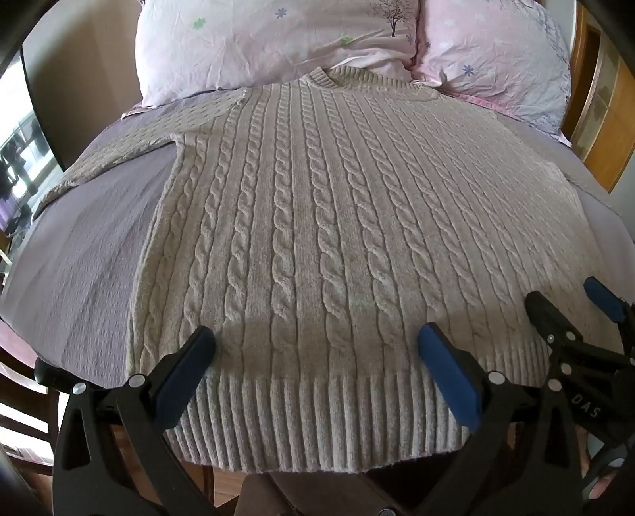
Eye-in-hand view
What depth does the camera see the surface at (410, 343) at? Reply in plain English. Seen from the camera, the surface at (410, 343) lies at a depth of 106 mm.
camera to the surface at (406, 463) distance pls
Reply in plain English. Along the camera's viewing axis, the surface at (406, 463) is 77 mm out.
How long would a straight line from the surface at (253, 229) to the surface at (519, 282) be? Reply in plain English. The surface at (253, 229) and the surface at (519, 282) sit about 176 mm from each other.
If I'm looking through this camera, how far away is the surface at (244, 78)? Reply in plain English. In camera coordinates, the surface at (244, 78) has a depth of 302 mm.
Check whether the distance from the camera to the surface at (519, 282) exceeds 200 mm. no
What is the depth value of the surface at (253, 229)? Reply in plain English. The camera depth at the surface at (253, 229) is 142 mm.
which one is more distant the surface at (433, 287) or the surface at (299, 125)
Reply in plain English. For the surface at (433, 287) versus the surface at (299, 125), the deeper object is the surface at (299, 125).
